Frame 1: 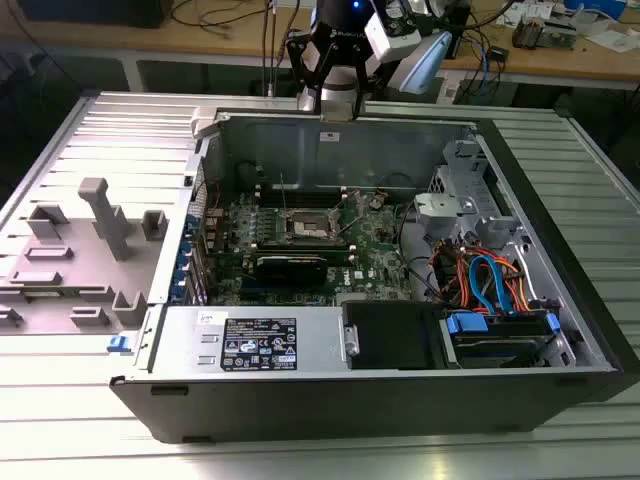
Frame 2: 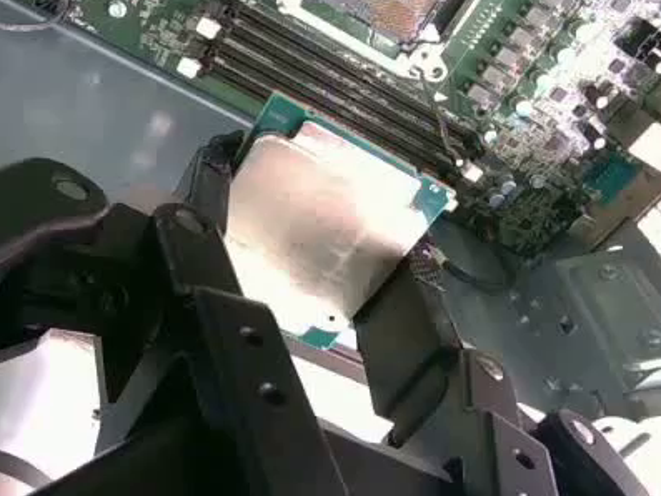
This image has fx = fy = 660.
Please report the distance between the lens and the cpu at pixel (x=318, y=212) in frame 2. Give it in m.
0.149 metres
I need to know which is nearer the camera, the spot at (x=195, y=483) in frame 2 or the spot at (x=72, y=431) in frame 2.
The spot at (x=195, y=483) in frame 2
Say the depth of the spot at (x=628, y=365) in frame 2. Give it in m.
0.272 metres
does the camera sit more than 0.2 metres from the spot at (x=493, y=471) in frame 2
No
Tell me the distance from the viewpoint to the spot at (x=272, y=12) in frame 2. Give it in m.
0.304 metres
